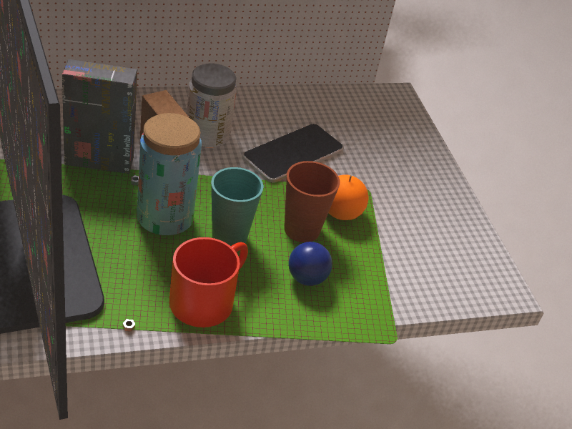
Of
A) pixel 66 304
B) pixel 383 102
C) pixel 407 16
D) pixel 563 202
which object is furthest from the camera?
pixel 407 16

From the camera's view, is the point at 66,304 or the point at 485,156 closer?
the point at 66,304

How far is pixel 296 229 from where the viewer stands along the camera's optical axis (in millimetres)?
1208

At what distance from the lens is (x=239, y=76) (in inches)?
65.65

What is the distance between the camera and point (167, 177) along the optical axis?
1.120m

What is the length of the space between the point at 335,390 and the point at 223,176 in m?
0.970

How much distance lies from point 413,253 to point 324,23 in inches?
22.44

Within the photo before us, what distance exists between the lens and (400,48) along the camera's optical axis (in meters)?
3.144

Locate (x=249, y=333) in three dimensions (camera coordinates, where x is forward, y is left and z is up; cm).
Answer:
(109.3, 4.5, -14.6)

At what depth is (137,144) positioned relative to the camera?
1.329 m

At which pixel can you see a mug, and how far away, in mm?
(205, 269), 1130 mm

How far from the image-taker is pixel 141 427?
73.29 inches

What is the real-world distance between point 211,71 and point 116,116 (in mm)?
170

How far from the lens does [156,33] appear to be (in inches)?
61.47

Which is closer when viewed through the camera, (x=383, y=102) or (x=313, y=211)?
(x=313, y=211)

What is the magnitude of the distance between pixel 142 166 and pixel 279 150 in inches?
11.16

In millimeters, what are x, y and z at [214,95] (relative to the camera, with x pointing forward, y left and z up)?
(1281, 103, 171)

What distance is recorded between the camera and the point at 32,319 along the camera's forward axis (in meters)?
1.047

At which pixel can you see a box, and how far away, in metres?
(99, 116), 1.209 metres
